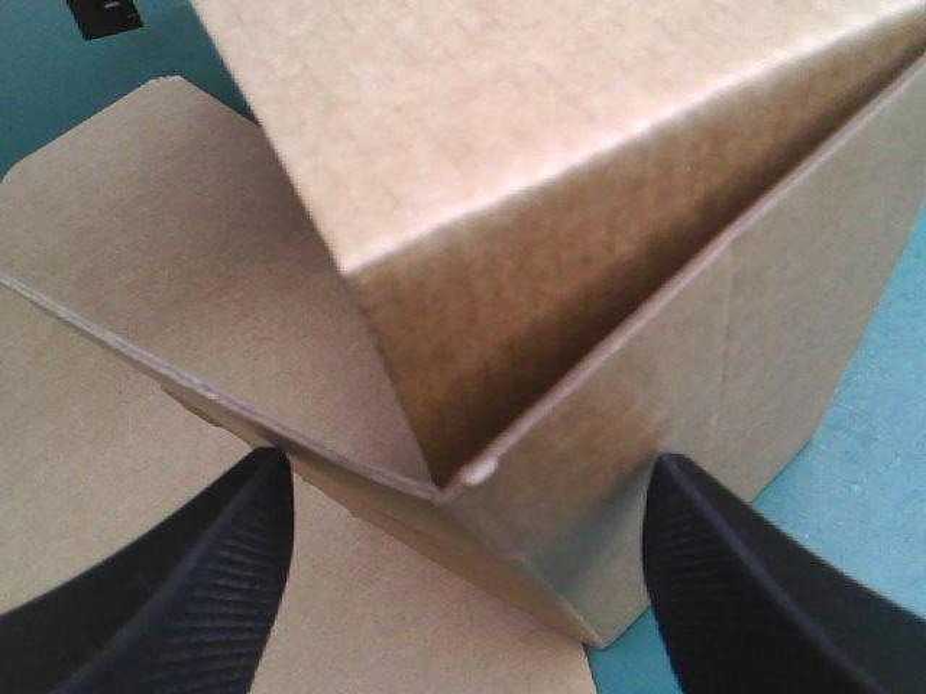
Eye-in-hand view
Side of the flat-cut brown cardboard box near [612, 224] with respect to the end effector: left or right? Tell me briefly. Confirmed: right.
From the end effector's own viewpoint, up or down to point at the flat-cut brown cardboard box near [612, 224]? Tell me briefly. I'd say up.
